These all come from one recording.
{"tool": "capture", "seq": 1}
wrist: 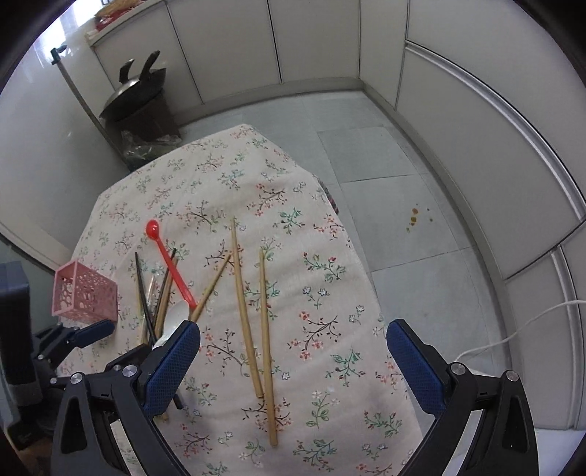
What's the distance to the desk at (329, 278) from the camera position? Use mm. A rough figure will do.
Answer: 259
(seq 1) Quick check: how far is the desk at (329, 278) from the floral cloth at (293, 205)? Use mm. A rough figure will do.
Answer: 121
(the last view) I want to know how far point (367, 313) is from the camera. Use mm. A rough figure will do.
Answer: 241
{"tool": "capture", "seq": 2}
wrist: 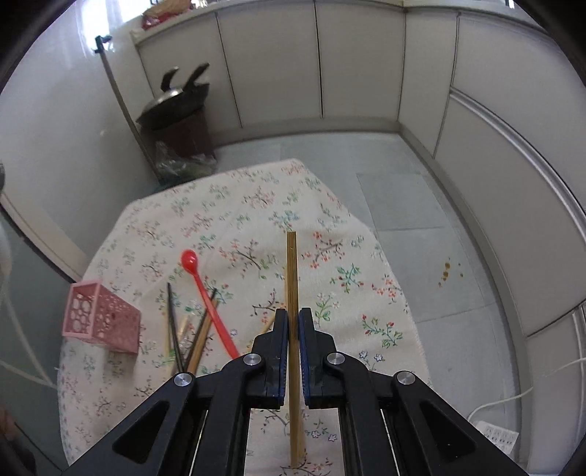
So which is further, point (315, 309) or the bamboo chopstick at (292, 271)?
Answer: point (315, 309)
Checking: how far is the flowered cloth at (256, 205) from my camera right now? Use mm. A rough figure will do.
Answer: 366
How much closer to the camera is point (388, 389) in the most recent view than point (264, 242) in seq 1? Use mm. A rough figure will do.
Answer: 233
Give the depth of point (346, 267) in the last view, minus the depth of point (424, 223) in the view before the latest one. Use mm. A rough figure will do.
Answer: -279
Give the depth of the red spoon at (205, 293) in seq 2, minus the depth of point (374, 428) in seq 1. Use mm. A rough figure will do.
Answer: 104
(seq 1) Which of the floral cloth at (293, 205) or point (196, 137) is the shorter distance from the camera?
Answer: floral cloth at (293, 205)
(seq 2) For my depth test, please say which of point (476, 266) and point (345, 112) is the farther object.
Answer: point (345, 112)
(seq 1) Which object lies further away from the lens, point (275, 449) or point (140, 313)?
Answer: point (140, 313)
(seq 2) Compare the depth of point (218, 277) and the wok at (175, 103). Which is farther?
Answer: wok at (175, 103)
